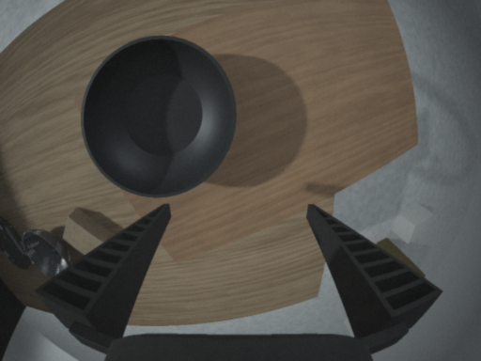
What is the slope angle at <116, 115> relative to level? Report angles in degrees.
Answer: 38 degrees
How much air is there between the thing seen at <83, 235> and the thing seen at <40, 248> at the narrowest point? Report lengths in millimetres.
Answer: 14 mm
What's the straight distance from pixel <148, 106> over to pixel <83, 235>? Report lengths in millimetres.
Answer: 188 mm
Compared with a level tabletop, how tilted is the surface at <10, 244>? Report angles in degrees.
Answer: 1 degree
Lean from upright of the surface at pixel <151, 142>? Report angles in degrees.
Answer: 90 degrees
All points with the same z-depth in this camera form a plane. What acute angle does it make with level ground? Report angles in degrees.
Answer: 24 degrees
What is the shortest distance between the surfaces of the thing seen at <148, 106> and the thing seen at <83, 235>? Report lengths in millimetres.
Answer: 106 mm
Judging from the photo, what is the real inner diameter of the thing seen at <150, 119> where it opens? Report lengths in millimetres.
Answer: 136 mm
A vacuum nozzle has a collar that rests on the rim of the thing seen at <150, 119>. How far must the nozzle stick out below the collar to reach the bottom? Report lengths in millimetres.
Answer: 42 mm
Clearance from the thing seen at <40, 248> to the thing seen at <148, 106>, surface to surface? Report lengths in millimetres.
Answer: 169 mm
